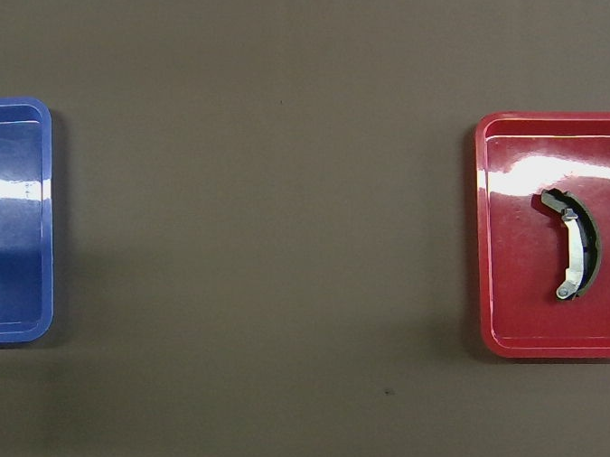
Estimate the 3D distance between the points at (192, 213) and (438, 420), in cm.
43.9
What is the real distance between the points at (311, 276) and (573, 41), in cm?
50.6
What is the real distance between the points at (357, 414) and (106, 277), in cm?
38.9
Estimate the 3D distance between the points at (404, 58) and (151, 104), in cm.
36.8
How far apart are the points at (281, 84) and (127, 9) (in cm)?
24.8
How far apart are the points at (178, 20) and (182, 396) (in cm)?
53.1
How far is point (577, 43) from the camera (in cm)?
88.7
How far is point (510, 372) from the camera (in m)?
0.840
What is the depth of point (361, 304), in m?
0.848
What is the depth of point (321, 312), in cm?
84.6
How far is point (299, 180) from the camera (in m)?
0.873
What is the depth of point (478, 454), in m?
0.821
